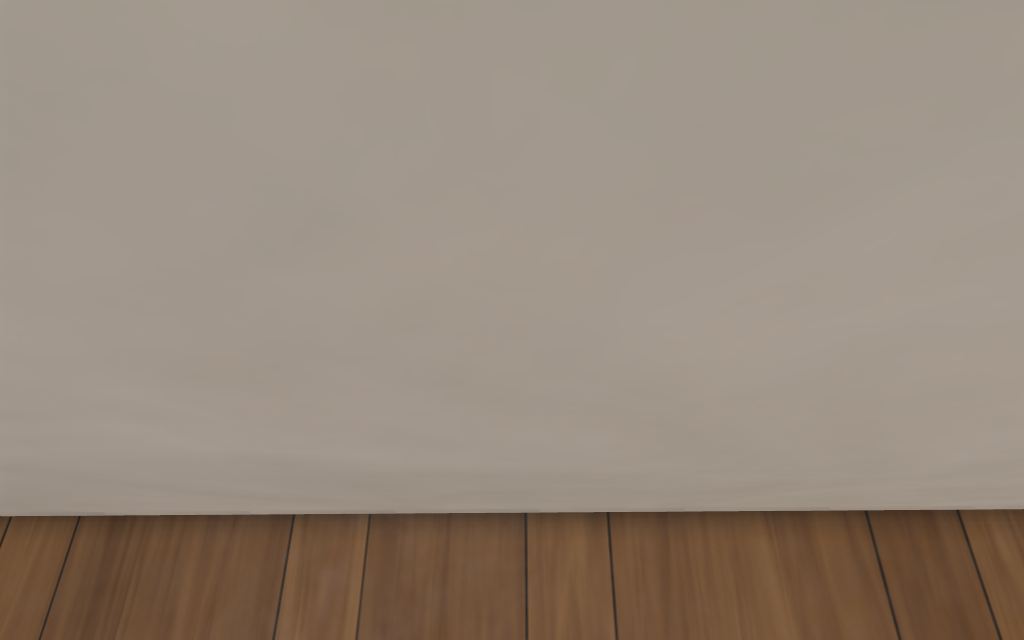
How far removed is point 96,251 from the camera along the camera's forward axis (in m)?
0.141

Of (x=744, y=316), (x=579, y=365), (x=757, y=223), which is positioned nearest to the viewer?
(x=757, y=223)

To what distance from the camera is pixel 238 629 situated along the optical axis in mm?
818

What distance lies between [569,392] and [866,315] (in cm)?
12.6

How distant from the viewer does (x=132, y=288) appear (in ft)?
0.526

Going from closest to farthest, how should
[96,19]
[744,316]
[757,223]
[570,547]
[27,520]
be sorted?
[96,19] < [757,223] < [744,316] < [570,547] < [27,520]

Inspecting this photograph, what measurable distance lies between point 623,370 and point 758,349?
54 millimetres

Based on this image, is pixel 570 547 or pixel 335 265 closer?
pixel 335 265

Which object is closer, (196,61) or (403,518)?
(196,61)

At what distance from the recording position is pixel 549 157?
108 millimetres

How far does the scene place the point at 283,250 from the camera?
0.141 meters

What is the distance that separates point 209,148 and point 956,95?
0.463 ft

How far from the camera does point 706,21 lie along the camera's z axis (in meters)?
0.081

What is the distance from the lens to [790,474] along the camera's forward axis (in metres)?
0.488

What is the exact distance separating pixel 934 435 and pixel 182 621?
1015mm

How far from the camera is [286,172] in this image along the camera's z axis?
0.113 m

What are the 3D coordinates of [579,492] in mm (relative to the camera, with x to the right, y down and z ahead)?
(78, 200, 612)

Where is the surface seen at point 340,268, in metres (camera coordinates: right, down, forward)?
(-0.049, -0.015, 0.149)

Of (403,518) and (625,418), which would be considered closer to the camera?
(625,418)

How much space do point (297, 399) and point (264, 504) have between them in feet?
1.881

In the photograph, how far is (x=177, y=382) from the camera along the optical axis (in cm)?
24.3

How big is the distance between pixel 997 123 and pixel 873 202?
26 millimetres

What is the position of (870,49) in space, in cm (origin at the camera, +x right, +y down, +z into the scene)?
(5.8, -4.4, 8.6)
